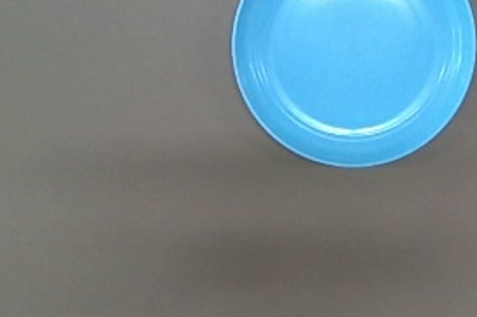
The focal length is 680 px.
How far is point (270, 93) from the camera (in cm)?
56.4
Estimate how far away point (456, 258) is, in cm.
61.2
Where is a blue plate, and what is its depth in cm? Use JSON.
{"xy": [353, 42], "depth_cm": 56.6}
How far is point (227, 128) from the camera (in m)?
0.581
